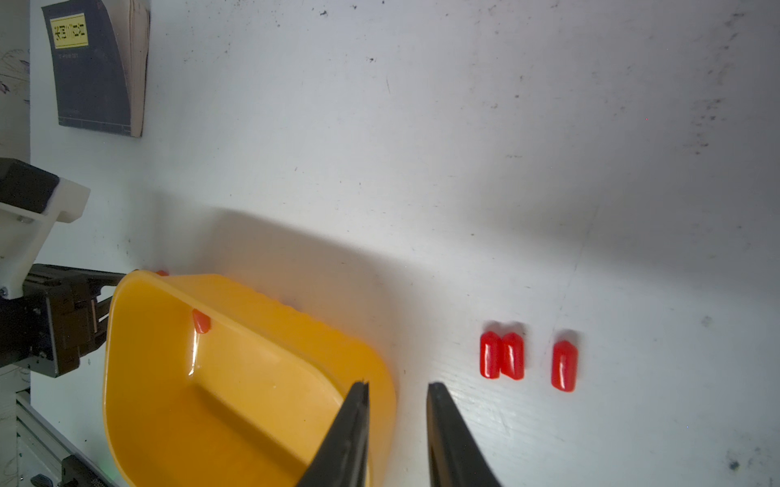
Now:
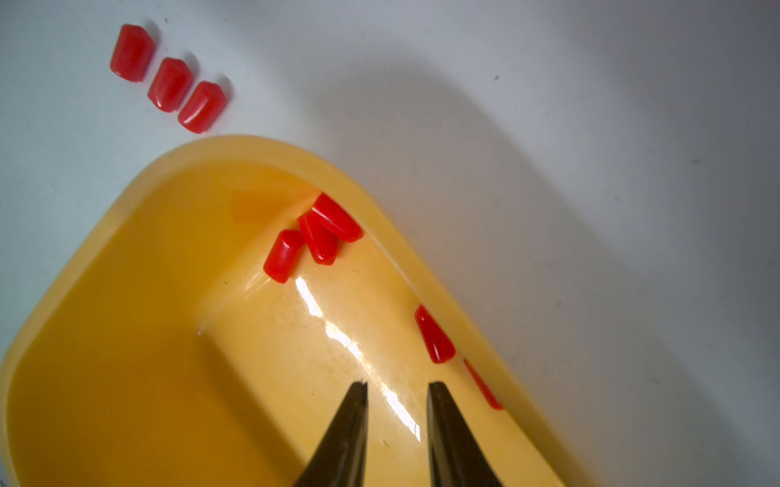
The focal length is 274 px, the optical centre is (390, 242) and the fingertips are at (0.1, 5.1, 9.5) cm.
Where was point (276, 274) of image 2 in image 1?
[205, 328]
